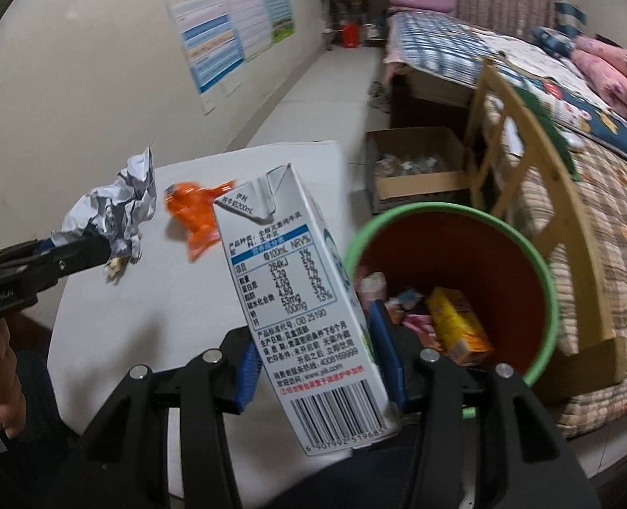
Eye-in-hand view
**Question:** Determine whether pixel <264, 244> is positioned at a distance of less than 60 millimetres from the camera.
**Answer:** No

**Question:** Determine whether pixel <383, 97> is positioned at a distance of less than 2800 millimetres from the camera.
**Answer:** Yes

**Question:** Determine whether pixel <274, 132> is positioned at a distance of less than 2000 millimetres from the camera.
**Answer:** Yes

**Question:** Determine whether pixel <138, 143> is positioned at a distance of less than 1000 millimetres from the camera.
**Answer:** Yes

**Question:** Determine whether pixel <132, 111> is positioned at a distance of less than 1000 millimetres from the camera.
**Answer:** Yes

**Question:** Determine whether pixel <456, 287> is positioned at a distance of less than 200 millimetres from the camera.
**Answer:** No

